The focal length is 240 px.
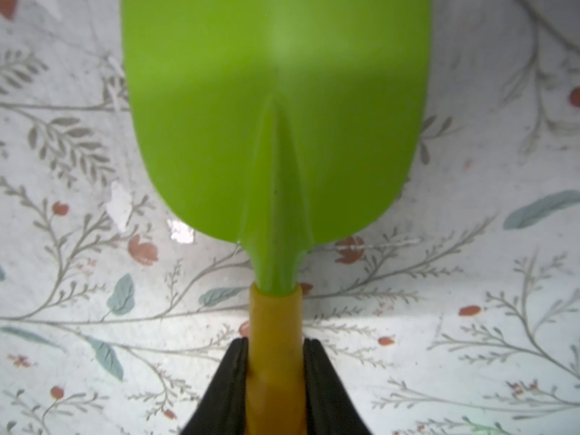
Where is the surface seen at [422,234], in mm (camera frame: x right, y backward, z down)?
(50, -95, 6)

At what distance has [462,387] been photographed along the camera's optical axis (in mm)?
129

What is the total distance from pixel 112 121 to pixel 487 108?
12.0 cm

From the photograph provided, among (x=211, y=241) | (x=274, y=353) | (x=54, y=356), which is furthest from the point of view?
(x=54, y=356)

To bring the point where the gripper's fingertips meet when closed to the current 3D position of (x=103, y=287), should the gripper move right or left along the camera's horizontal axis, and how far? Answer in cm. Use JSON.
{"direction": "left", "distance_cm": 7.8}

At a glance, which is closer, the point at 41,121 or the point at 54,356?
the point at 41,121

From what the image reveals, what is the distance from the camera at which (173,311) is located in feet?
0.356

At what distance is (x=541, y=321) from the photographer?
11.2cm

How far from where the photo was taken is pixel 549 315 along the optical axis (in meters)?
0.111

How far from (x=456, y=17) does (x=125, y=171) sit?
112mm

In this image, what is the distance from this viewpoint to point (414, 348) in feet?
0.388

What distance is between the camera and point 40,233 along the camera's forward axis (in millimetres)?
92

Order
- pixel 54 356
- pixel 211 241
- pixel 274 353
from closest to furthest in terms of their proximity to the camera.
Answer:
pixel 274 353 < pixel 211 241 < pixel 54 356

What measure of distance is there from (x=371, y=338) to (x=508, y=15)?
0.116 meters

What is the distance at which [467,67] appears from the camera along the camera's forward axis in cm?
7.4

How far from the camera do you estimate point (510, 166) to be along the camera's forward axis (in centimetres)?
8.5

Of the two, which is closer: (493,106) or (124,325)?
(493,106)

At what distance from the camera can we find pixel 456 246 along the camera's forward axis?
0.097 meters

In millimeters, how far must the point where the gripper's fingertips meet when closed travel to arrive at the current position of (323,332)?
26

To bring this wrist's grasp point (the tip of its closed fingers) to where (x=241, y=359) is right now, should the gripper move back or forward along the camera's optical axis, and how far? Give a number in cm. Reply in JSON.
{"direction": "back", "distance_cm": 1.8}

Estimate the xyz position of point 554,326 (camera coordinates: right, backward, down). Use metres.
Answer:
(0.115, -0.113, 0.044)

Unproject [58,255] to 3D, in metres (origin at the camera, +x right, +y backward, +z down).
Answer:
(-0.096, -0.096, 0.015)

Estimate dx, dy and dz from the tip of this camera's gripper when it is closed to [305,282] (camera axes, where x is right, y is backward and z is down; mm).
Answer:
(10, -7, -24)

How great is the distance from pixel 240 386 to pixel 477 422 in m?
0.149

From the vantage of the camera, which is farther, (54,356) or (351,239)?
(54,356)

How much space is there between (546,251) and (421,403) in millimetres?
92

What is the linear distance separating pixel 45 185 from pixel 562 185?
0.183 metres
